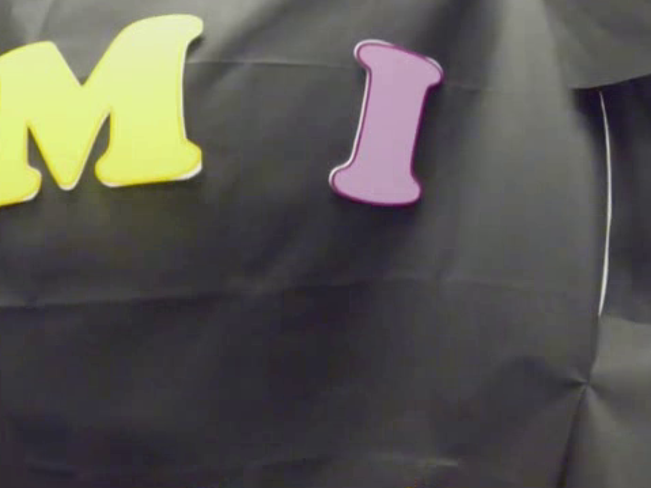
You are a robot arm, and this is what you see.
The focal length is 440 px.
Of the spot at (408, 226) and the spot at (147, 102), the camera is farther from the spot at (408, 226).
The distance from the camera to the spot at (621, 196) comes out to 55 cm.
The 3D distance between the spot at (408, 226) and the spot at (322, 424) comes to 39 cm.
